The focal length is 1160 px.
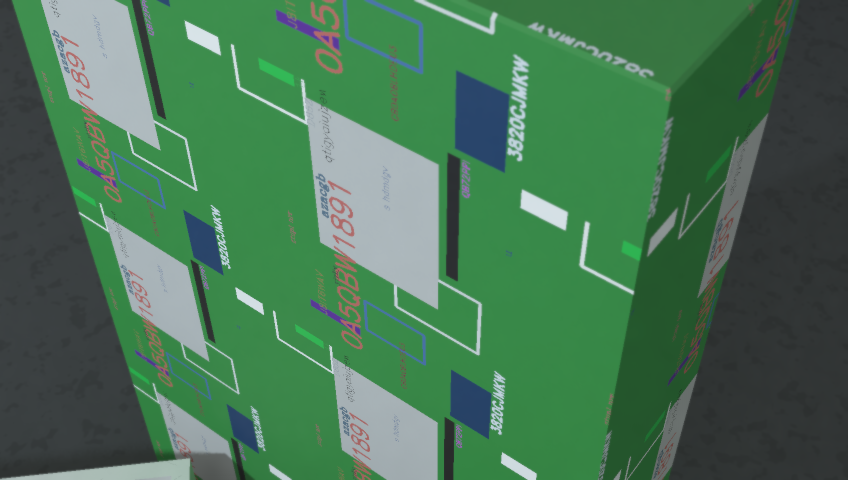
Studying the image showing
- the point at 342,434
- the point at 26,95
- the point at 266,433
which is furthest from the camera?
the point at 26,95

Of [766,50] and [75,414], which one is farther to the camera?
[75,414]

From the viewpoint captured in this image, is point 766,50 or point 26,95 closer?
point 766,50

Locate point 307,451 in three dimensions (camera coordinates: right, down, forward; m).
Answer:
(-0.036, 0.065, 0.358)

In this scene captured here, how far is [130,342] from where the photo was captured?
0.398 metres

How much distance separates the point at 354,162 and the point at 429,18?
0.165 feet

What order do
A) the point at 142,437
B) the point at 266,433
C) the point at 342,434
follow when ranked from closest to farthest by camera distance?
the point at 342,434 < the point at 266,433 < the point at 142,437

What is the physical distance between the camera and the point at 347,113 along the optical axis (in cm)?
23.8

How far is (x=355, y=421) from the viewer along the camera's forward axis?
0.324 m

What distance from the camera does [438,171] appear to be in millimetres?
231

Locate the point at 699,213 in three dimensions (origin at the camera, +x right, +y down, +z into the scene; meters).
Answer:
(0.055, -0.005, 0.230)

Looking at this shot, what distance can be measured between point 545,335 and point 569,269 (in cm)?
2.3

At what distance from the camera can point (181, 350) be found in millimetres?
373

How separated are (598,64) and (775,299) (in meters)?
0.386

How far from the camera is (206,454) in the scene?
0.418 metres

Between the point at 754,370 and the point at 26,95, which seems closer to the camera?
the point at 754,370

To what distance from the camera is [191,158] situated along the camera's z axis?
11.47 inches

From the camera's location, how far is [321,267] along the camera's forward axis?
0.284 metres

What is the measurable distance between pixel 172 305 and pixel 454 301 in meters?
0.131

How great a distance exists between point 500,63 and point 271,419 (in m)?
0.192

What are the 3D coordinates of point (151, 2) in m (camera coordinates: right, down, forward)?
(-0.061, -0.053, 0.259)

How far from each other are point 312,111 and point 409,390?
83 mm

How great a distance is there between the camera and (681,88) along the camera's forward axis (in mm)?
184
